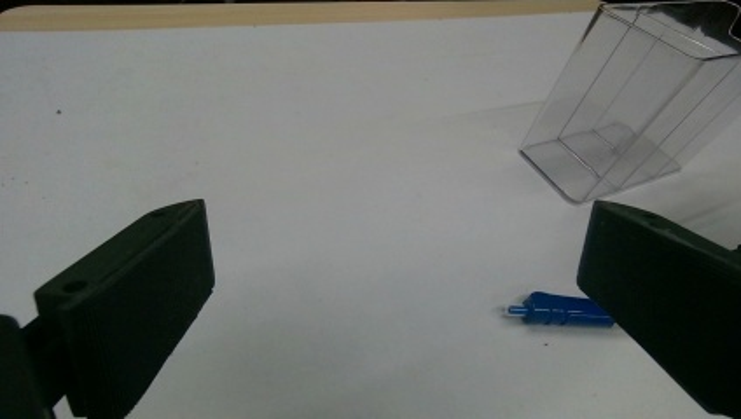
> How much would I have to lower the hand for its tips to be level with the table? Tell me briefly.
The tips are 77 mm up.
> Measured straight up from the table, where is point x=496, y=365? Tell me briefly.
Its height is 0 mm.
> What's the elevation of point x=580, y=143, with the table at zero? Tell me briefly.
Its height is 35 mm.
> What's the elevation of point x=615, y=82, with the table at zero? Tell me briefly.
Its height is 77 mm.
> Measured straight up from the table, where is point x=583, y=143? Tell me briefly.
Its height is 36 mm.
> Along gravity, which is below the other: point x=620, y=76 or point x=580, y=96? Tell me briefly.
Point x=580, y=96 is lower.
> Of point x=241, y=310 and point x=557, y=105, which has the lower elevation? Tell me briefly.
Point x=241, y=310 is lower.
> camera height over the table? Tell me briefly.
The camera is at 166 mm.
